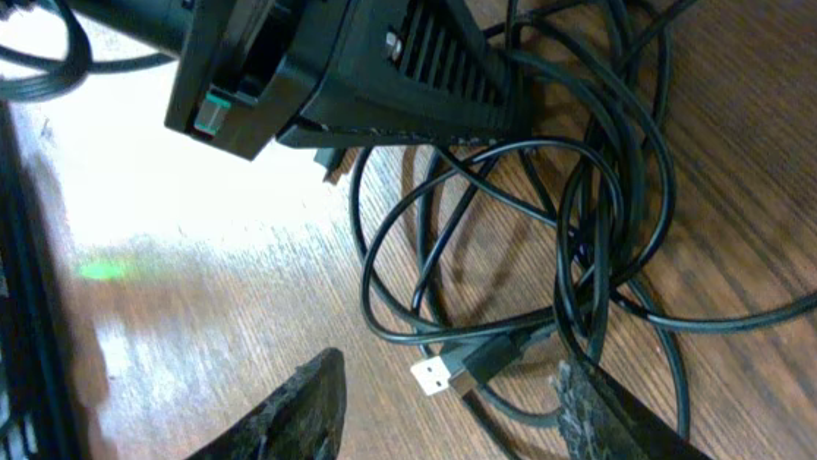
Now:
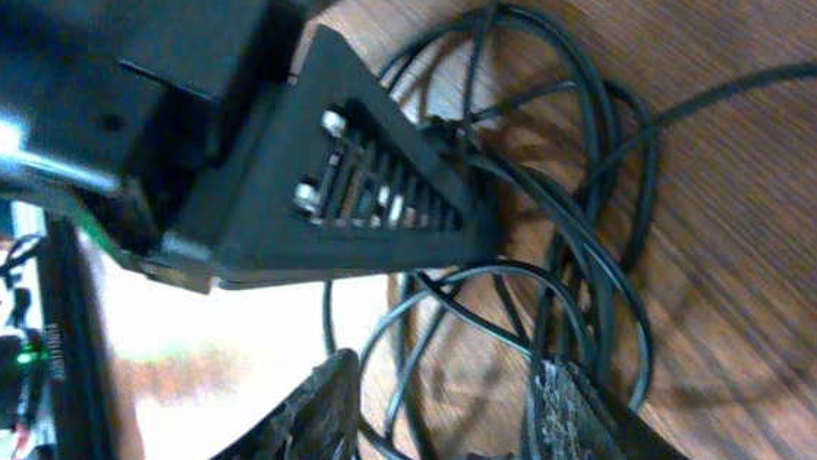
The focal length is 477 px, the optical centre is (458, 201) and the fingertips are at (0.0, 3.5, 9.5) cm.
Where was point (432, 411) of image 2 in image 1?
[452, 292]
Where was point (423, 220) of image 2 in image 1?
[470, 93]
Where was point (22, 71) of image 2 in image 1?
out of view
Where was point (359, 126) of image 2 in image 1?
out of view
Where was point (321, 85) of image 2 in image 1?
out of view
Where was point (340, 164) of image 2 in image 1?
[408, 27]
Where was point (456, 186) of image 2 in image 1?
[500, 68]
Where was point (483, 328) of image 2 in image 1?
[511, 203]
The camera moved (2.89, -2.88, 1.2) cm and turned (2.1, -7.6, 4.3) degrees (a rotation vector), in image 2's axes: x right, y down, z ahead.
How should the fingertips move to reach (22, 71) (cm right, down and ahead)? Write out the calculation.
Same point in image 1: out of view, so can't triangulate
Estimated depth: about 8.2 cm
Right of the camera = (x - centre x) * depth / focal length = (22 - 458) * 8.2 / 477 = -7.5 cm
Down from the camera = (y - centre y) * depth / focal length = (71 - 201) * 8.2 / 477 = -2.2 cm
From the fingertips = (right, down, depth) - fingertips = (-7.5, -2.2, 8.2) - (0.0, 3.5, 9.5) = (-7.5, -5.7, -1.3) cm
Between the fingers? no
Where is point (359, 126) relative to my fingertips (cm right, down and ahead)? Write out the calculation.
Same point in image 1: out of view, so can't triangulate
Estimated depth: about 12.1 cm
Right of the camera = (x - centre x) * depth / focal length = (359 - 458) * 12.1 / 477 = -2.5 cm
Down from the camera = (y - centre y) * depth / focal length = (126 - 201) * 12.1 / 477 = -1.9 cm
From the fingertips = (right, down, depth) - fingertips = (-2.5, -1.9, 12.1) - (0.0, 3.5, 9.5) = (-2.5, -5.4, 2.6) cm
Between the fingers? no
